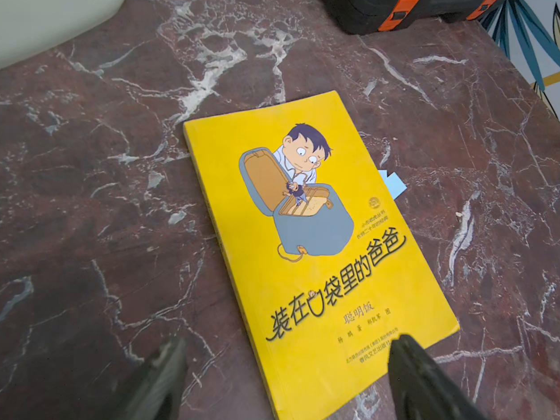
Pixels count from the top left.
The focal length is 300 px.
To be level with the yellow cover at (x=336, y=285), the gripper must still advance 10.0 centimeters.
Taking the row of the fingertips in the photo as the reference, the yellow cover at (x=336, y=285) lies above it.
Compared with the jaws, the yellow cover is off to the right.
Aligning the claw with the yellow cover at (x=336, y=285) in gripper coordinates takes 3.6 centimeters to the right and 7.7 centimeters down.
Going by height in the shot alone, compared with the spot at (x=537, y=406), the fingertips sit higher.
